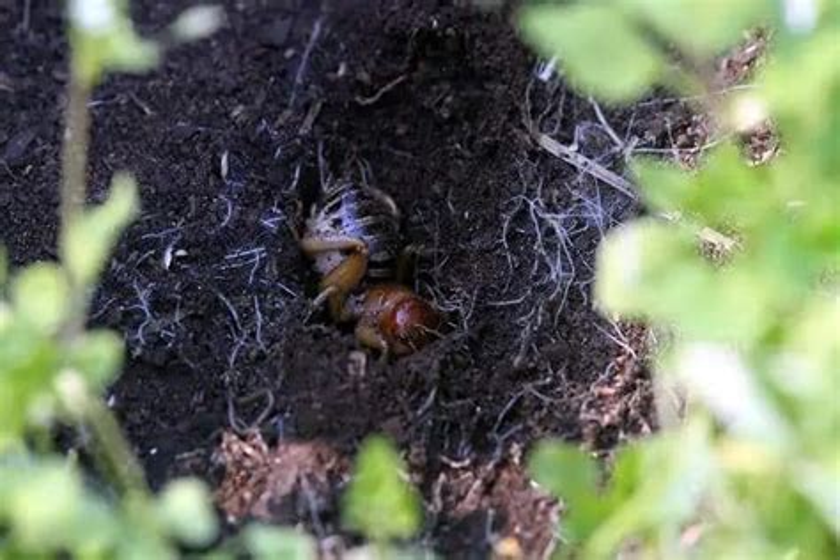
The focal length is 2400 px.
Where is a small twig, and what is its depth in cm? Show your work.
Position in the image: (583, 163)
Edge pixels: (530, 133), (637, 197)
Size in the image = √((637 - 530)² + (197 - 133)²) = 125 px
Physical size ≈ 2.9 cm
Depth = focal length · physical size / size in the image = 2400 · 2.9 / 125 = 55.7 cm
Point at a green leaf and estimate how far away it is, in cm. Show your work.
Position in the image: (98, 231)
Edge pixels: (71, 273), (132, 178)
Size in the image = √((132 - 71)² + (273 - 178)²) = 113 px
Physical size ≈ 2.0 cm
Depth = focal length · physical size / size in the image = 2400 · 2.0 / 113 = 42.5 cm
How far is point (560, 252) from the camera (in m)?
0.544
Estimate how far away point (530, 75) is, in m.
0.573
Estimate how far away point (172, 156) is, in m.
0.574
